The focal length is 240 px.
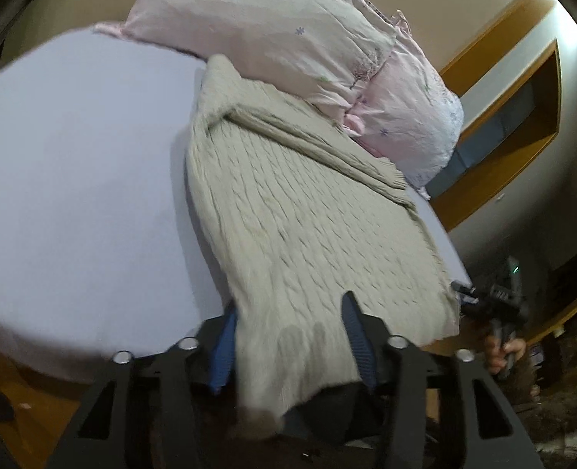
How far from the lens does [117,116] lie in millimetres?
138

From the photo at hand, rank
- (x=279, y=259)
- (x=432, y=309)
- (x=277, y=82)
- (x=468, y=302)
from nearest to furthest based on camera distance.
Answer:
1. (x=279, y=259)
2. (x=432, y=309)
3. (x=468, y=302)
4. (x=277, y=82)

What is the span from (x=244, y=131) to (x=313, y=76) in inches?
11.04

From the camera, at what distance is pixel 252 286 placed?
4.45 inches

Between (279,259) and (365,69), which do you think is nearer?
(279,259)

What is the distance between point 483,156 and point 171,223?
2370 millimetres

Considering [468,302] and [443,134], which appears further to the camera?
[443,134]

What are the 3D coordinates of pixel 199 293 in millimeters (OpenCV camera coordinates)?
(-46, 30, 113)

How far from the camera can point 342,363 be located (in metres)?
0.133

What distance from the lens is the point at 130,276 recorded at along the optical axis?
3.67 inches

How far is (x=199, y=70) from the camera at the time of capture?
0.270 meters

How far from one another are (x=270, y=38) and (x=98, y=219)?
0.403 metres

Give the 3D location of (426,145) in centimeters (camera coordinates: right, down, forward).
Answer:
(41.2, -27.0, 58.6)

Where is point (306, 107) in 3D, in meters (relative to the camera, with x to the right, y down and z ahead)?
(0.035, -0.260, 0.436)

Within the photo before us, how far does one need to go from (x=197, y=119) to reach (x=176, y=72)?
14.4 cm

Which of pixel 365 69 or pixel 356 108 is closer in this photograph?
pixel 365 69

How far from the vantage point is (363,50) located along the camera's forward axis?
0.383 meters

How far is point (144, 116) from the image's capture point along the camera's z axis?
156 millimetres

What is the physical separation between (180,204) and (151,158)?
4.5 centimetres

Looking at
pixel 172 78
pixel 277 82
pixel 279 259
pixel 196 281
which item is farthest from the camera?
pixel 277 82

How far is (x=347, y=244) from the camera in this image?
21.7 centimetres

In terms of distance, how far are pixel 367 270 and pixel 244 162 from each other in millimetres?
149

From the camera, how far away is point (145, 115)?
0.157 meters
